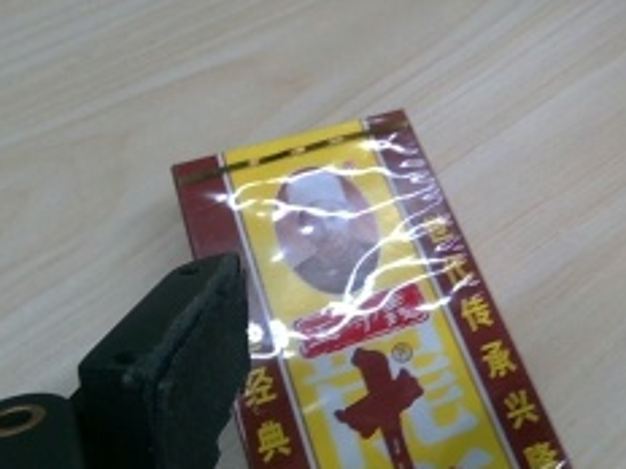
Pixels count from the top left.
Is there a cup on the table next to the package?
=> No, there's no cup in view.
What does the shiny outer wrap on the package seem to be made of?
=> Clear plastic film
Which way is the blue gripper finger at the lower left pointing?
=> The gripper finger at the lower left is black, not blue, and it points up and to the right.
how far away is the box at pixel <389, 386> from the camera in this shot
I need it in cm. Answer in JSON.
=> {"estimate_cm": 11.6}
